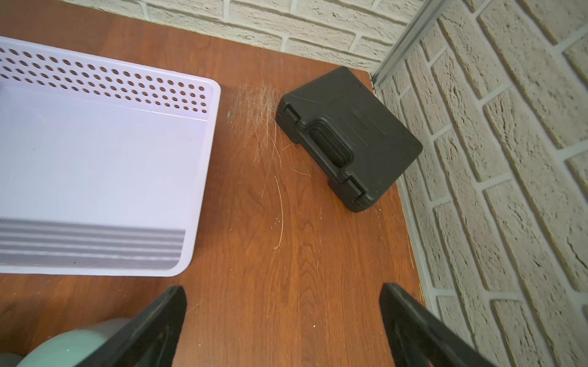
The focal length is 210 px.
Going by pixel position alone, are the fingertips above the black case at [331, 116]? nope
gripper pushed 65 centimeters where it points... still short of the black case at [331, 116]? nope
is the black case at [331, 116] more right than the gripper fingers yep
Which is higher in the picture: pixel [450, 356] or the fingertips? the fingertips
